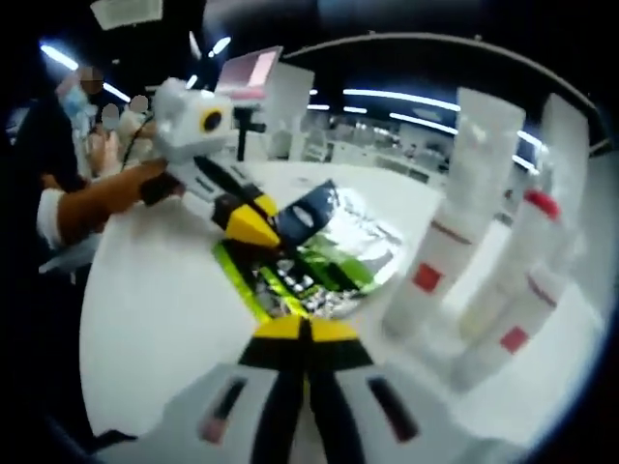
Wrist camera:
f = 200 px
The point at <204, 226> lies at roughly 20.9cm from the camera.
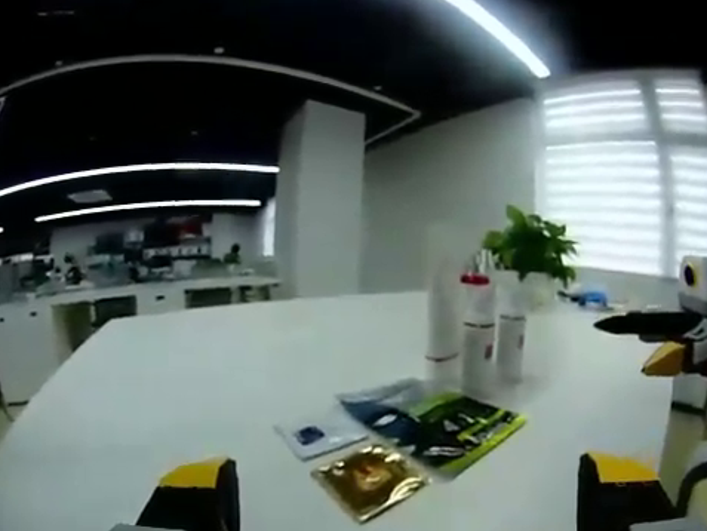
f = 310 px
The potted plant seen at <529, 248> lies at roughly 93.4cm from the camera.
